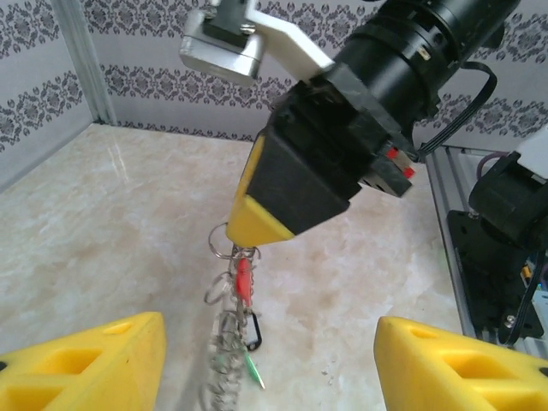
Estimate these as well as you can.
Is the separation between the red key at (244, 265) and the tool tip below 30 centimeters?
yes
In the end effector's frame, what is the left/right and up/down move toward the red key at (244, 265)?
left 1.6 centimeters, down 4.9 centimeters
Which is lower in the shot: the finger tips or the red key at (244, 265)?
the finger tips
